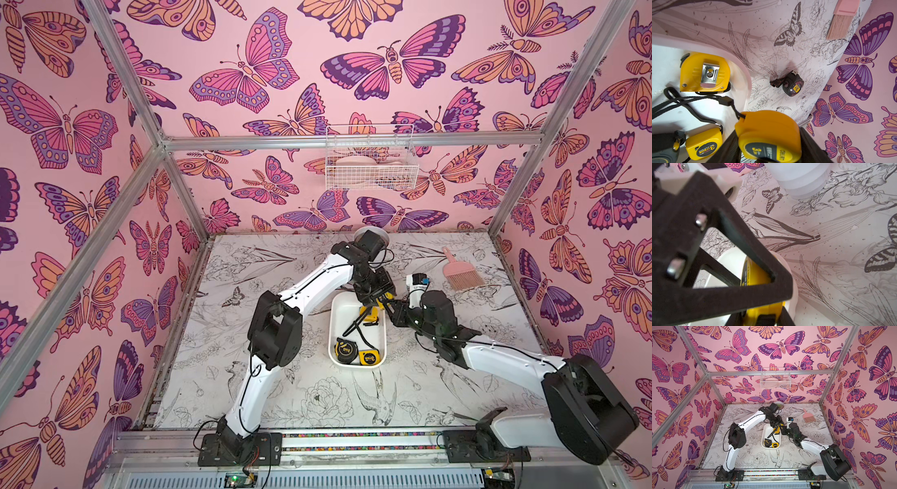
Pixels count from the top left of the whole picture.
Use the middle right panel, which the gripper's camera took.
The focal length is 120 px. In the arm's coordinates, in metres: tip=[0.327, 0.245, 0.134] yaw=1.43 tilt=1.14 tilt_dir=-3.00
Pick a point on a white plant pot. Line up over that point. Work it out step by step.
White plant pot: at (797, 167)
Spot straight below the gripper: (804, 323)
Offset right in the picture: about 0.056 m, ignoring height (the point only appears left of the landing spot because of the viewpoint)
Offset up in the picture: about 0.198 m
Picture right, in the arm's axes = (cos(yaw), sin(yaw)) = (cos(1.43), sin(1.43)) = (0.140, 0.990)
Picture up, in the arm's axes = (-sin(yaw), cos(yaw)) = (-0.990, 0.140)
Move = offset right * picture right + offset up * picture up = 0.056 * (0.140, 0.990) + 0.198 * (-0.990, 0.140) = (-0.188, 0.083) m
Target = tip + move = (0.327, 0.245) + (-0.188, 0.083) = (0.139, 0.328) m
Length of the move = sqrt((-0.188)^2 + 0.083^2) = 0.206 m
Lined up before moving (within 0.02 m)? 0.206 >= 0.02, so no
